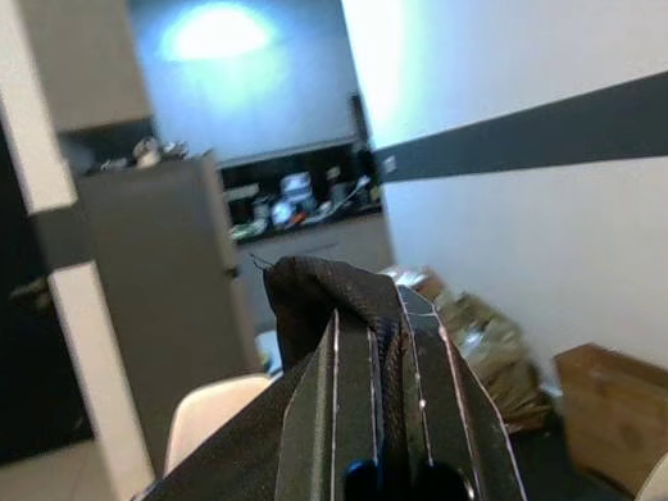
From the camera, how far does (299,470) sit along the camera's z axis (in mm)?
69

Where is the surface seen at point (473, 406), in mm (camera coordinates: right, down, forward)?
(20, 23, 75)

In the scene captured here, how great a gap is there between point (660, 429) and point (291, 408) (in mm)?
1035

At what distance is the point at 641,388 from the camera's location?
915 millimetres

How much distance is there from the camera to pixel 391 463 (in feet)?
0.234

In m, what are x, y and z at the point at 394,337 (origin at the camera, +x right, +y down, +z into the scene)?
(0.010, 0.014, 0.086)

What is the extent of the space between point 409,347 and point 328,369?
1.3 centimetres

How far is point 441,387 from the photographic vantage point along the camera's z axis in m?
0.076

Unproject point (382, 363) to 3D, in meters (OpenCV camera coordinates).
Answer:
(0.008, 0.018, 0.084)

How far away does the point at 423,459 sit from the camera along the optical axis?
0.224 ft

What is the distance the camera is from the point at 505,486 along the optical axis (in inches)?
2.63

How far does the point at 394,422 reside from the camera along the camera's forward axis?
2.95 inches

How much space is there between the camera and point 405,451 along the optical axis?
0.072 m

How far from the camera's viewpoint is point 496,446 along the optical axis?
0.233 ft
